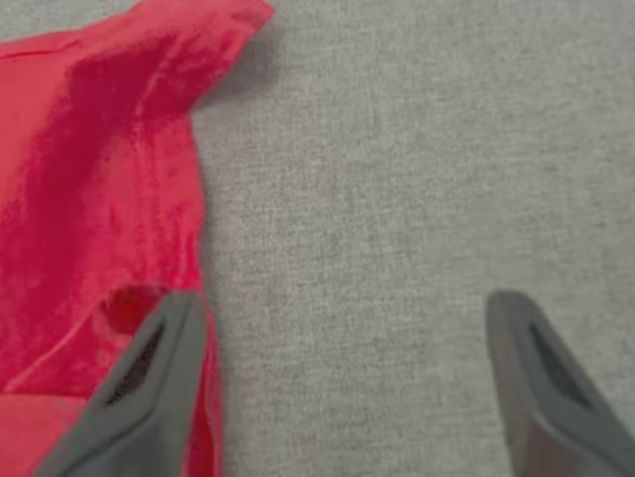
How do point <32, 285> and point <196, 103> compare, which is closer to the camera? Tell me briefly.
Answer: Point <32, 285> is nearer the lens.
Estimate depth: point <390, 349>. Tell me briefly.
Answer: It's roughly 6.6 inches from the lens.
Tell me which of point <394, 141> and point <602, 233> is more distant from the lens. Tell me briefly.
Answer: Point <394, 141> is deeper.
I want to know how far point <211, 252> is from the camera. Tell me briefly.
Answer: Approximately 7.6 inches.
